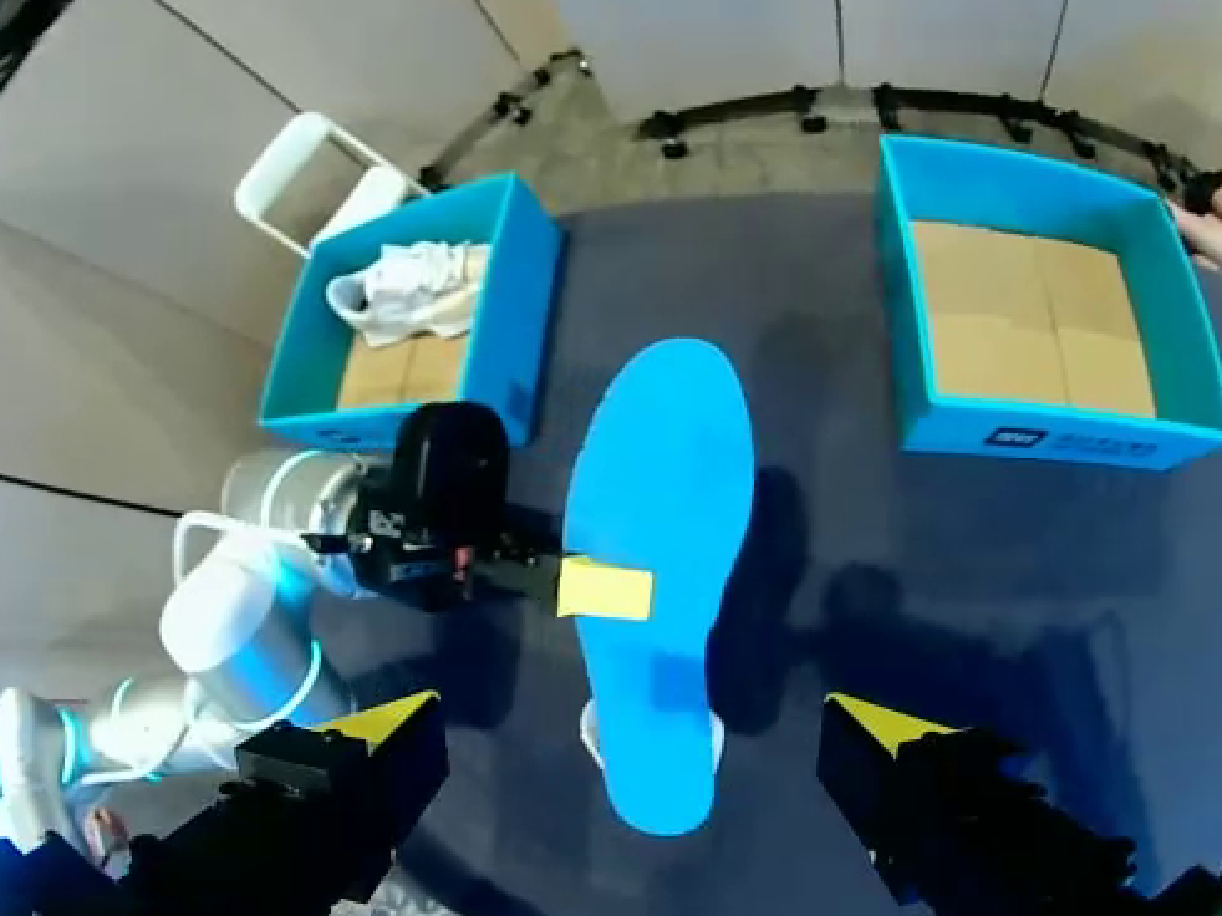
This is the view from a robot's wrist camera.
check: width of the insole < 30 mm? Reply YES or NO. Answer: NO.
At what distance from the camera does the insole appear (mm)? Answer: ~233 mm.
